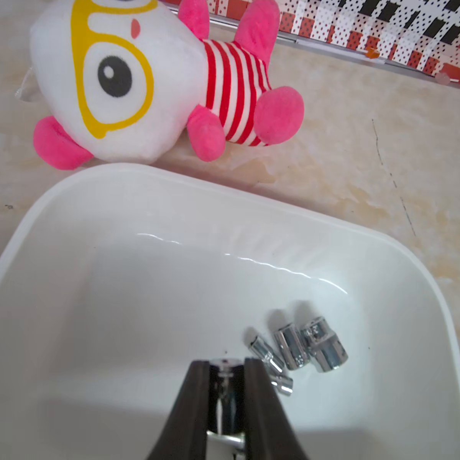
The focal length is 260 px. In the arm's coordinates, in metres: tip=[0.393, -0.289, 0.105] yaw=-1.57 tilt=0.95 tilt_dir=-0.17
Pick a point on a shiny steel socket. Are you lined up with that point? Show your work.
Shiny steel socket: pixel (224, 394)
Where the gripper would land if lowered straight down: (224, 373)
Gap right in the picture ≈ -0.004 m
Gap up in the picture ≈ -0.005 m
Picture right, in the arm's axes = (cos(yaw), sin(yaw)) = (cos(-1.57), sin(-1.57)) = (0.001, -1.000)
Picture up, in the arm's axes = (-sin(yaw), cos(yaw)) = (1.000, 0.001)
Move = gap right * picture right + gap up * picture up = -0.004 * (0.001, -1.000) + (-0.005) * (1.000, 0.001) = (-0.005, 0.004) m
Goal = tip + move = (0.393, -0.289) + (-0.005, 0.004) = (0.388, -0.285) m
Length of the move = sqrt((-0.005)^2 + 0.004^2) = 0.006 m
Lined up (within 0.02 m)? 0.006 < 0.02, so yes
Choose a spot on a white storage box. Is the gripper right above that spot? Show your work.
White storage box: pixel (132, 171)
Where the gripper would land if lowered straight down: (224, 373)
Gap right in the picture ≈ -0.049 m
Gap up in the picture ≈ 0.097 m
Picture right, in the arm's axes = (cos(yaw), sin(yaw)) = (cos(-1.57), sin(-1.57)) = (0.001, -1.000)
Picture up, in the arm's axes = (-sin(yaw), cos(yaw)) = (1.000, 0.001)
Move = gap right * picture right + gap up * picture up = -0.049 * (0.001, -1.000) + 0.097 * (1.000, 0.001) = (0.097, 0.049) m
Goal = tip + move = (0.393, -0.289) + (0.097, 0.049) = (0.490, -0.240) m
Length of the move = sqrt(0.097^2 + 0.049^2) = 0.109 m
Lined up (within 0.02 m)? 0.109 >= 0.02, so no
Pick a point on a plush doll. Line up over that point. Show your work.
Plush doll: pixel (155, 79)
Where the gripper would land if lowered straight down: (224, 373)
Gap right in the picture ≈ -0.043 m
Gap up in the picture ≈ 0.162 m
Picture right, in the arm's axes = (cos(yaw), sin(yaw)) = (cos(-1.57), sin(-1.57)) = (0.001, -1.000)
Picture up, in the arm's axes = (-sin(yaw), cos(yaw)) = (1.000, 0.001)
Move = gap right * picture right + gap up * picture up = -0.043 * (0.001, -1.000) + 0.162 * (1.000, 0.001) = (0.162, 0.043) m
Goal = tip + move = (0.393, -0.289) + (0.162, 0.043) = (0.555, -0.246) m
Length of the move = sqrt(0.162^2 + 0.043^2) = 0.168 m
Lined up before the move (within 0.02 m)? 0.168 >= 0.02, so no
